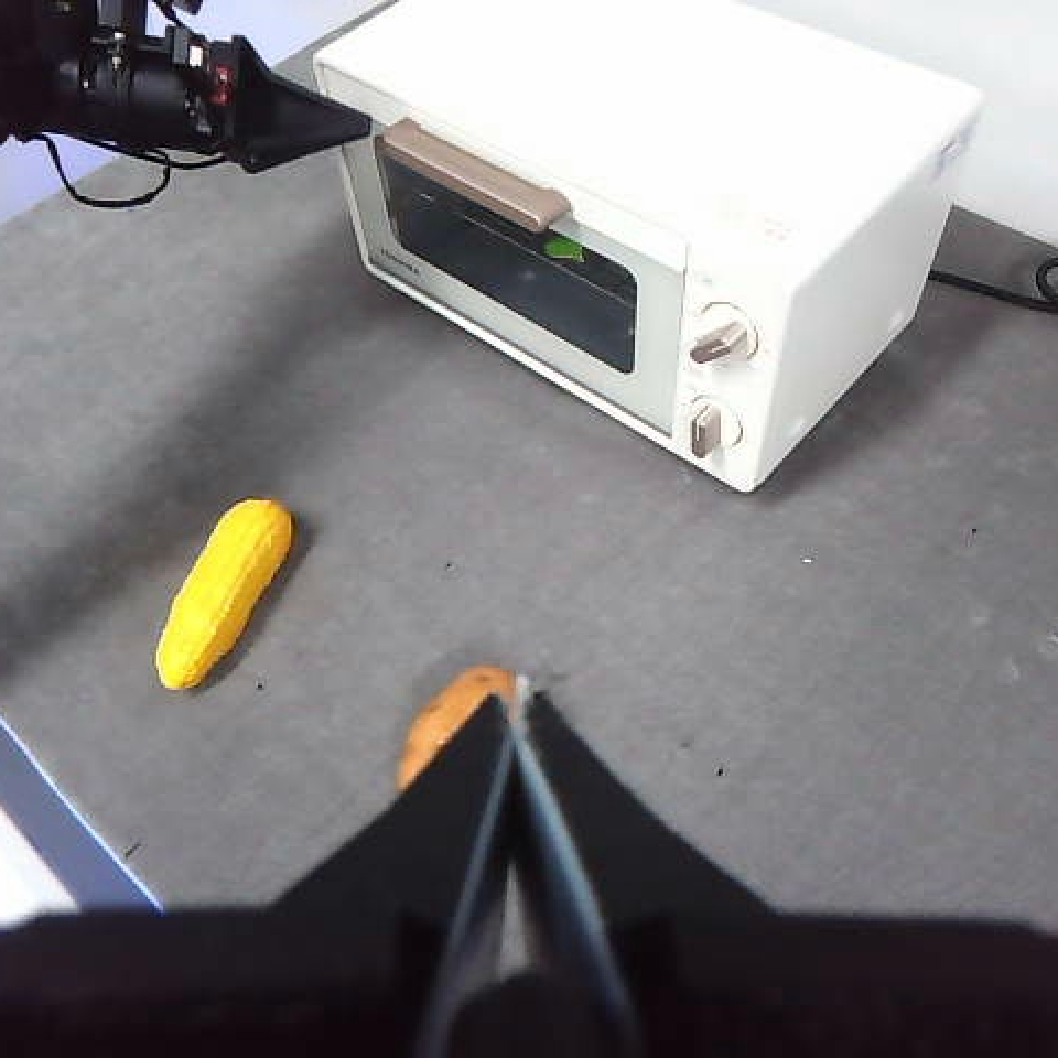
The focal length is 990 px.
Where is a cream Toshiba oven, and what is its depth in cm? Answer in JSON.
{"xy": [677, 221], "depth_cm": 52.5}
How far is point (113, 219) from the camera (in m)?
0.873
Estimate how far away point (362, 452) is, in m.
0.705
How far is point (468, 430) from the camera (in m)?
0.712
